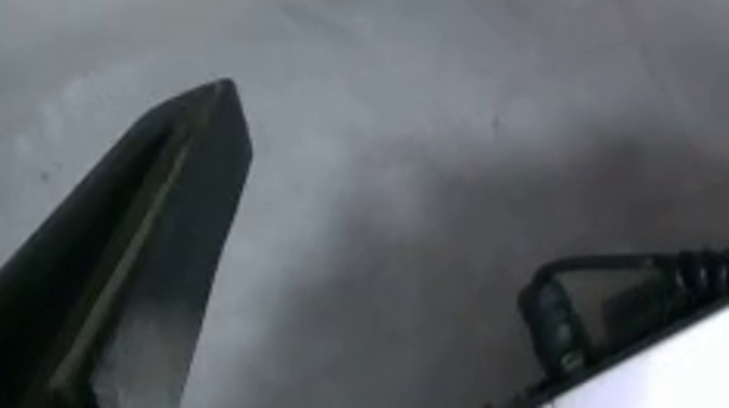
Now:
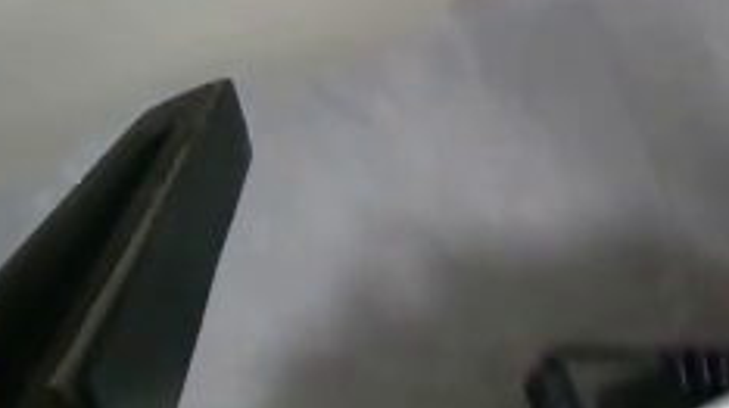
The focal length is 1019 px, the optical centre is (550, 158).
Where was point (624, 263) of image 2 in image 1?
[623, 169]
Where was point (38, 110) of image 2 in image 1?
out of view
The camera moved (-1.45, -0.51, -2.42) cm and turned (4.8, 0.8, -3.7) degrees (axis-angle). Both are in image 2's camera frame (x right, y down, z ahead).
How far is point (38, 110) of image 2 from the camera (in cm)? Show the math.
In image 1: out of view, so can't triangulate
Estimated depth ≈ 51.2 cm
